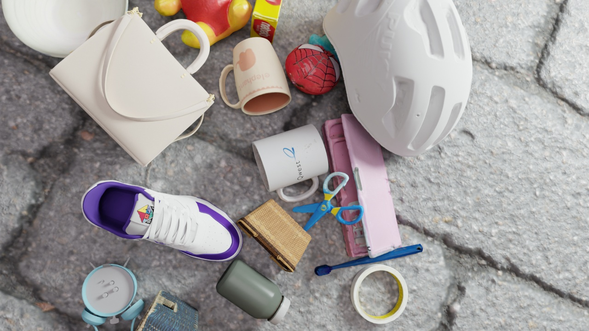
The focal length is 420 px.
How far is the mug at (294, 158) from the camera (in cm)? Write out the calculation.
Edge pixels: (283, 132), (304, 199)
Physical size: about 11.2 cm
Apparent size = sqrt((304 - 283)^2 + (199 - 132)^2) = 70 px
Distance from the camera = focal length * physical size / apparent size = 420 * 11.2 / 70 = 67.2 cm
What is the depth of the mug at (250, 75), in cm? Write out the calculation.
Edge pixels: (254, 37), (254, 115)
Physical size: about 12.6 cm
Apparent size = 115 - 37 = 78 px
Distance from the camera = focal length * physical size / apparent size = 420 * 12.6 / 78 = 67.8 cm
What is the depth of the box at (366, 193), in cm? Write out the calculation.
Edge pixels: (345, 114), (376, 256)
Physical size: about 23.7 cm
Apparent size = sqrt((376 - 345)^2 + (256 - 114)^2) = 145 px
Distance from the camera = focal length * physical size / apparent size = 420 * 23.7 / 145 = 68.6 cm
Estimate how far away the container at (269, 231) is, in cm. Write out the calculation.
Edge pixels: (241, 218), (294, 270)
Physical size: about 11.7 cm
Apparent size = sqrt((294 - 241)^2 + (270 - 218)^2) = 74 px
Distance from the camera = focal length * physical size / apparent size = 420 * 11.7 / 74 = 66.4 cm
